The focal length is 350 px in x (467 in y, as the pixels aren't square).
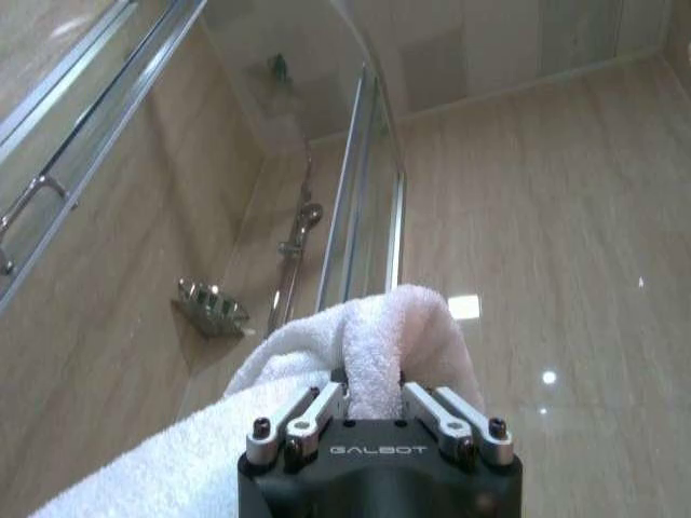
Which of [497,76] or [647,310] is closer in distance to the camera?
[647,310]

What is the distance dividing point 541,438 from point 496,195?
0.75m

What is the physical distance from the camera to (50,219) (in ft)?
2.23

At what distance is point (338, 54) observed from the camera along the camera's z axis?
5.726 feet

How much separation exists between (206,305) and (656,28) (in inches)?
82.29

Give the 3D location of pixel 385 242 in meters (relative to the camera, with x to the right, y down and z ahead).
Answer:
(0.138, -0.064, 1.318)

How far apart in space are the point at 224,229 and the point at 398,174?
0.88 metres

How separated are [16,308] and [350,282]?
0.87 m

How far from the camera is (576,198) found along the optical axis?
4.311 feet

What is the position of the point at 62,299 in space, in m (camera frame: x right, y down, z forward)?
(-0.863, 0.078, 1.048)

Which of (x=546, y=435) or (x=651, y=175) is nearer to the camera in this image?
(x=546, y=435)

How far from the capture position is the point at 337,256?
0.94 metres

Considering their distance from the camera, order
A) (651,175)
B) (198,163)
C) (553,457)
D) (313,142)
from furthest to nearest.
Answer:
(313,142) > (198,163) > (651,175) > (553,457)

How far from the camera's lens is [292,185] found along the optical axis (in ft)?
6.33

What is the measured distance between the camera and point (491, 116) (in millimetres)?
1678

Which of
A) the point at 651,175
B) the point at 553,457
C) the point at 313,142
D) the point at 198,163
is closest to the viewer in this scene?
the point at 553,457

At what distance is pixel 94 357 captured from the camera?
1.11m

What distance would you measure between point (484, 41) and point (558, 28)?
0.31 meters

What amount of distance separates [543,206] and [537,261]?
0.674 feet

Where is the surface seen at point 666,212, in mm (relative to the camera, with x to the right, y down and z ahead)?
(1066, -133, 1171)

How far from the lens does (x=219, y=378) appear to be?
55.56 inches

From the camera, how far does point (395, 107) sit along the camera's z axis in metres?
1.85

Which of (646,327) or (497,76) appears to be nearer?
(646,327)
